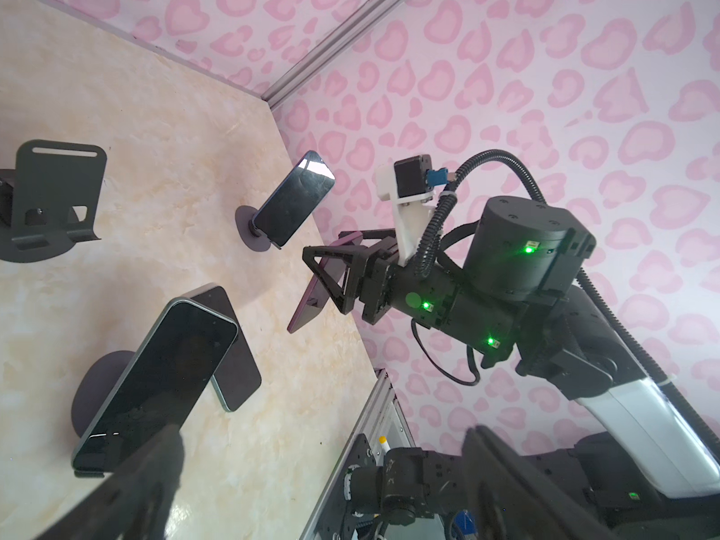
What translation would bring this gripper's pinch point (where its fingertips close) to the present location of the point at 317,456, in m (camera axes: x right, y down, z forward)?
(-0.059, 0.234, 0.396)

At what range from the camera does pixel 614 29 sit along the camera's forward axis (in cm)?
57.3

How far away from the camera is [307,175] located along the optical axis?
474mm

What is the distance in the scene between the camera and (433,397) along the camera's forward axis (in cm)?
81.5

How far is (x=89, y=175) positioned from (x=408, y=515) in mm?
544

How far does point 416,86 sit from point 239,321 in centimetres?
58.9

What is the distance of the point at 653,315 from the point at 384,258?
645mm

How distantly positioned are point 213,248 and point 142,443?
25.7 cm

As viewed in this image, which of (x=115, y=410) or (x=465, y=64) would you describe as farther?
(x=465, y=64)

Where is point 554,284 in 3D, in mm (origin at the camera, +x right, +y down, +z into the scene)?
(144, 10, 247)

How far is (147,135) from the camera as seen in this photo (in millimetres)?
382

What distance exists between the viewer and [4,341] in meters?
0.204

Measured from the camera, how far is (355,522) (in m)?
0.509

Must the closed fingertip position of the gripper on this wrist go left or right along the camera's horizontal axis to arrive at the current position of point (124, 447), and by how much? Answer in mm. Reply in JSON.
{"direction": "left", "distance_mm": 182}

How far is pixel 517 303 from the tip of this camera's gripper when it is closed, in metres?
0.217

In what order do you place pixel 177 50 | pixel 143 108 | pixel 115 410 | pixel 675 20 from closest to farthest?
pixel 115 410, pixel 143 108, pixel 177 50, pixel 675 20

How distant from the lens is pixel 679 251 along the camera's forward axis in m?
0.615

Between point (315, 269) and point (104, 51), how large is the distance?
0.399 meters

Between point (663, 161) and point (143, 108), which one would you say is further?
point (663, 161)

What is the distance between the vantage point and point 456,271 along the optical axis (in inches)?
11.25

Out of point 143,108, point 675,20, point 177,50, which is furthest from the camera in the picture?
point 675,20

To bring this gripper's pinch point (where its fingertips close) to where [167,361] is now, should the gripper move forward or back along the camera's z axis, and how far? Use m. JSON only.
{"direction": "forward", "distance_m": 0.142}

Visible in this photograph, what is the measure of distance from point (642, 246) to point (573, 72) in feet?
1.065

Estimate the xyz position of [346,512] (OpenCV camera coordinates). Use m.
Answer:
(-0.026, 0.373, 0.498)

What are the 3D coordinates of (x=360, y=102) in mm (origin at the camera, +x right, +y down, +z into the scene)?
(-3, -369, 715)

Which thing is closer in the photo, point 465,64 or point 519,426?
point 465,64

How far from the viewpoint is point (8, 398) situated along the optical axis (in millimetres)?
198
